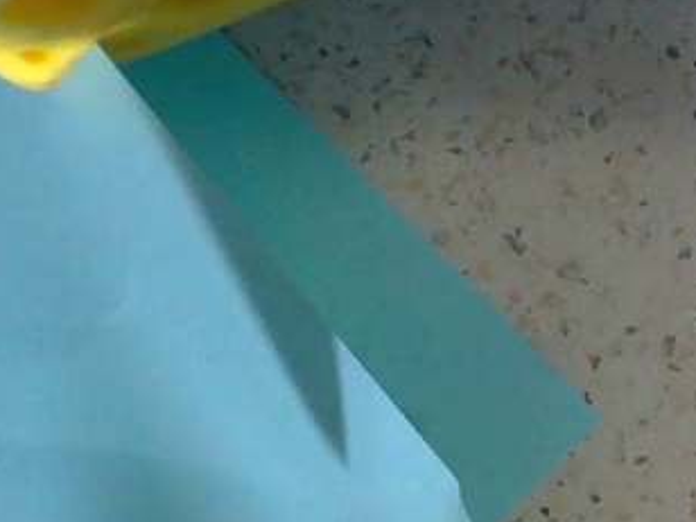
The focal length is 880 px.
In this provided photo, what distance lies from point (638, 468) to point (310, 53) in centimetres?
9.1

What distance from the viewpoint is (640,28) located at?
149 millimetres

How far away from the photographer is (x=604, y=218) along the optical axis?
0.146 metres

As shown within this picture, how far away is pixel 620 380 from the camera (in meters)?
0.142

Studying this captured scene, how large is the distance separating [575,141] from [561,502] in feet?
0.201

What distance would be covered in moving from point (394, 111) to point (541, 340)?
4.7 centimetres

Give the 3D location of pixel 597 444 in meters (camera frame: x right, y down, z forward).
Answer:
(0.041, 0.030, 0.141)

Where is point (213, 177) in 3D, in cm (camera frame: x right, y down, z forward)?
(-2.3, -1.4, 15.9)

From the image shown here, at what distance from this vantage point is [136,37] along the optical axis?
0.114 m

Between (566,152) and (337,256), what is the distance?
0.043 metres

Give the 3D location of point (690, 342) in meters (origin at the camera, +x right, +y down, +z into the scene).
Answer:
(0.057, 0.014, 0.140)

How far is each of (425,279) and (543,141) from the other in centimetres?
3.1

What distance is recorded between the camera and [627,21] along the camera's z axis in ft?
0.491

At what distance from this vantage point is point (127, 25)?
0.355ft

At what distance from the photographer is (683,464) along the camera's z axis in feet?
0.453

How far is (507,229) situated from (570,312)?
1.8 centimetres

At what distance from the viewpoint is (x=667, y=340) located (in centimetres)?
14.1

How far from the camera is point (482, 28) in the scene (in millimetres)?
154
